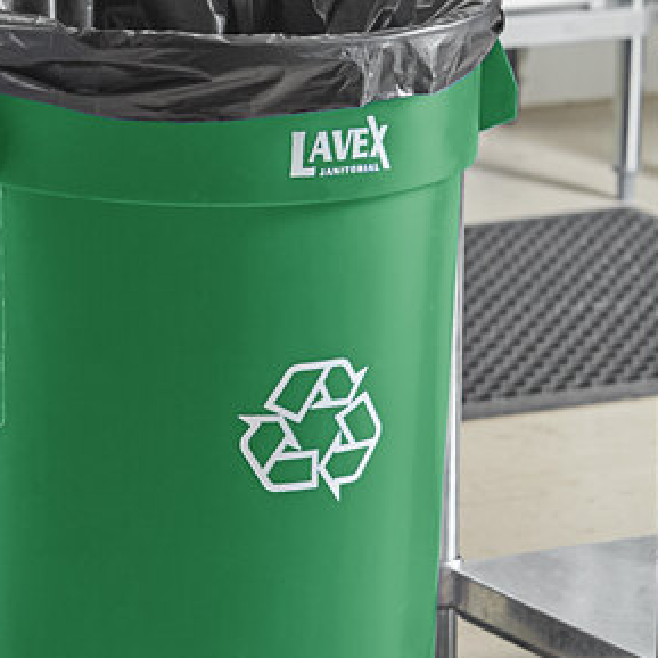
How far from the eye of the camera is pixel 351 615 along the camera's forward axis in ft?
12.7

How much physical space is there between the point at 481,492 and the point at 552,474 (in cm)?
15

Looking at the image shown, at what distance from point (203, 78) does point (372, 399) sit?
1.24ft

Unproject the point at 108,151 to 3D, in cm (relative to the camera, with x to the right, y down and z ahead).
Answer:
(-19, -15, 360)

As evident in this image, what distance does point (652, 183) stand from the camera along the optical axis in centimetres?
780

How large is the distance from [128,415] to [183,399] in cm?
5

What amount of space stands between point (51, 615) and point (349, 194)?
497mm

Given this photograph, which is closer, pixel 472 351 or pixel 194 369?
pixel 194 369

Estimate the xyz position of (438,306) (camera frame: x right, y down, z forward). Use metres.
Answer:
(0.10, -0.02, 3.89)

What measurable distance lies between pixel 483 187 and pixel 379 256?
158 inches

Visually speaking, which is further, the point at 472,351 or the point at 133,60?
the point at 472,351

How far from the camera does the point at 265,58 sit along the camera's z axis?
3574 millimetres

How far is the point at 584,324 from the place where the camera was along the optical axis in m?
6.63

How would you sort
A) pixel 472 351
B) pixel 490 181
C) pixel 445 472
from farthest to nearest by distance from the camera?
pixel 490 181 > pixel 472 351 > pixel 445 472

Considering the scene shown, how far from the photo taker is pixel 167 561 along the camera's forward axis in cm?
375

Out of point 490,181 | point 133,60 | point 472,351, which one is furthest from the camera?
point 490,181

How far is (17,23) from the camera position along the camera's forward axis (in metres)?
3.65

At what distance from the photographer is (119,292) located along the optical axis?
12.0ft

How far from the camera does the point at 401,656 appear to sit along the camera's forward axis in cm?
398

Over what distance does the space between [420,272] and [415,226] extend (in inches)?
2.0

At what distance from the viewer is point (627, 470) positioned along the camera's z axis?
574cm

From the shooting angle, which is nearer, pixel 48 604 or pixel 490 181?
pixel 48 604

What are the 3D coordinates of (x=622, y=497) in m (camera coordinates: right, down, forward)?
(0.39, 0.22, 5.57)
